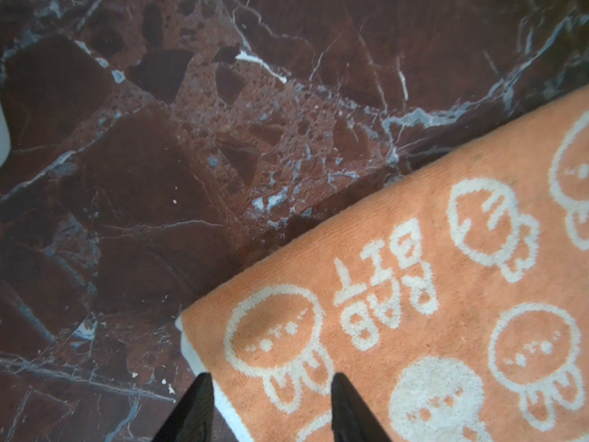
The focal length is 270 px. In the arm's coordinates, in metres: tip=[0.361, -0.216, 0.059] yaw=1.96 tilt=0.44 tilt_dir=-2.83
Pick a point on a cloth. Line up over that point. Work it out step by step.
Cloth: pixel (472, 292)
Where the gripper would land: (268, 343)
Offset right in the picture ≈ 0.106 m
Offset up in the picture ≈ 0.022 m
Picture right, in the arm's axes = (cos(yaw), sin(yaw)) = (cos(1.96), sin(1.96)) = (-0.379, 0.925)
Picture up, in the arm's axes = (-sin(yaw), cos(yaw)) = (-0.925, -0.379)
Move = offset right · picture right + offset up · picture up = 0.106 · (-0.379, 0.925) + 0.022 · (-0.925, -0.379) = (-0.061, 0.090) m
New position = tip + move = (0.361, -0.216) + (-0.061, 0.090) = (0.300, -0.126) m
Distance to move = √((-0.061)² + 0.090²) = 0.109 m
Lined up before the move (within 0.02 m)? 0.109 ≥ 0.02, so no
